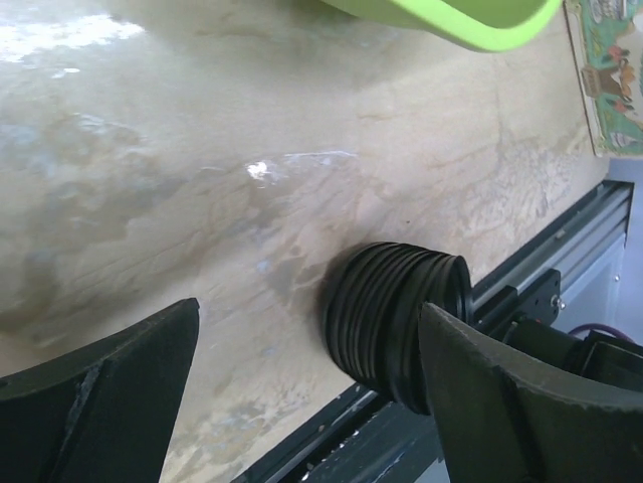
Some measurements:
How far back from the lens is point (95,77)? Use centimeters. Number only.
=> 14.6
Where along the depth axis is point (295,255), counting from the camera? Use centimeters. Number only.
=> 22.4
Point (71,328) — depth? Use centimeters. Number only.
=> 16.4
